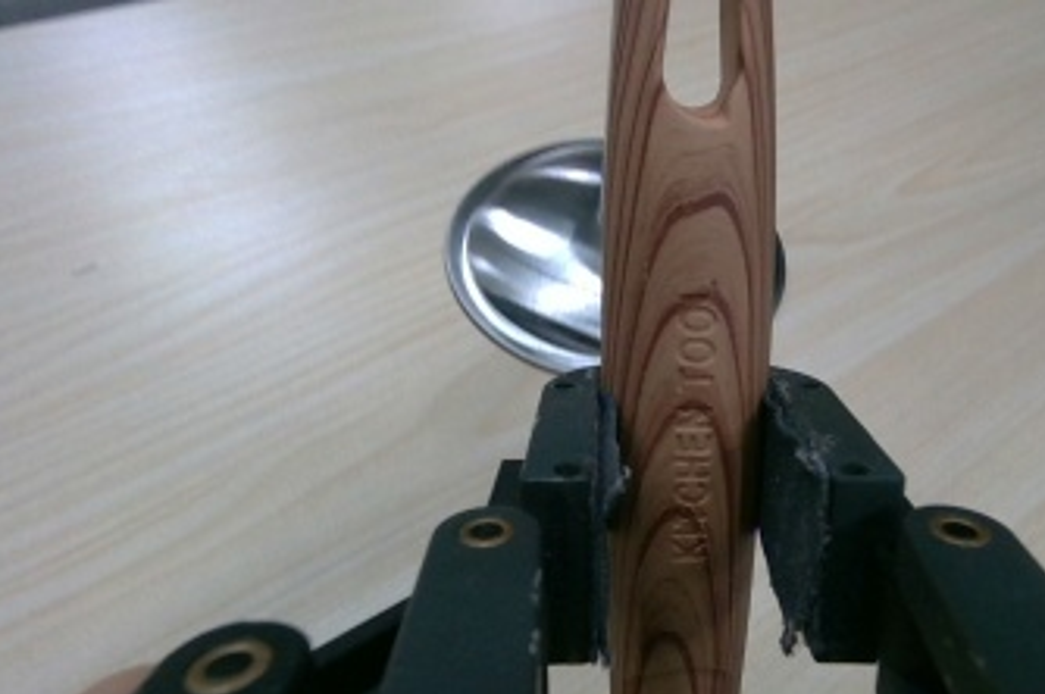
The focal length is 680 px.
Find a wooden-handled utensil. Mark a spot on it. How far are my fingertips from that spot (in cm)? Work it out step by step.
Where the fingertips would meet: pixel (683, 420), depth: about 11.4 cm
Wooden-handled utensil: pixel (686, 314), depth: about 9.1 cm
Ahead = object depth - fingertip depth = 9.1 - 11.4 = -2.3 cm
Right of the fingertips: about -0.1 cm
Down from the fingertips: about -1.6 cm
Total distance = sqrt(ahead^2 + right^2 + down^2) = sqrt((-2.3)^2 + (-0.1)^2 + (-1.6)^2) = 2.8 cm
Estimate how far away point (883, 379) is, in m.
0.28
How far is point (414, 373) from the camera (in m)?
0.25
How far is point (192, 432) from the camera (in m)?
0.23
